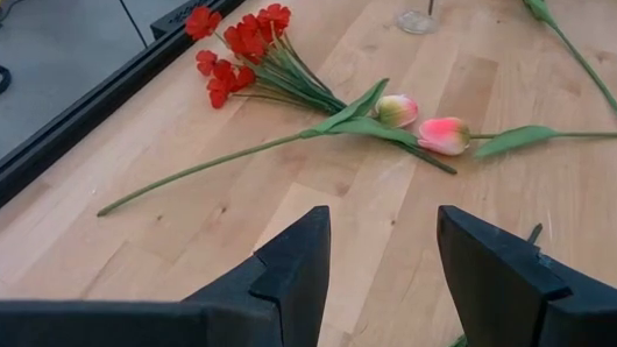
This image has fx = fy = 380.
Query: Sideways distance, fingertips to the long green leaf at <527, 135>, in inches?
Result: 6.3 in to the right
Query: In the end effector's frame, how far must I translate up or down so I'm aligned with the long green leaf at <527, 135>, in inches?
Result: 1.7 in down
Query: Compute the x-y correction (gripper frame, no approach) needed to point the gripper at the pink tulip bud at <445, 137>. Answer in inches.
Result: 2.9 in to the right and 1.5 in down
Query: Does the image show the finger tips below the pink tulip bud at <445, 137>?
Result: yes
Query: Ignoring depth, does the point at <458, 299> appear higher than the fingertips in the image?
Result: no
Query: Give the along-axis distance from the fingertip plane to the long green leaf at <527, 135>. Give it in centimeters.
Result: about 25.0 cm
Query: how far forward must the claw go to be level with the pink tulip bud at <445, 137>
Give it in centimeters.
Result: about 22.6 cm
